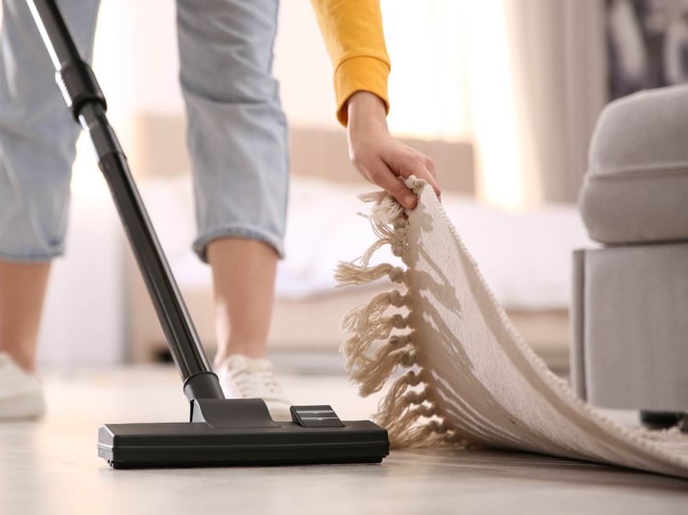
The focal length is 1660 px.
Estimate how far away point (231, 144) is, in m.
2.28
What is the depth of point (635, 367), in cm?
227.0
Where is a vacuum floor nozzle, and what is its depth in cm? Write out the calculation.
Pixel: (242, 441)
Edge pixels: (98, 443), (388, 439)
Size in the image = √((388 − 98)² + (443 − 439)²) = 290 px
True size ≈ 30.9 cm
Distance from the camera = focal length × true size / size in the image = 1660 × 30.9 / 290 = 176.9 cm
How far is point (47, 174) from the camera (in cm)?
246.7
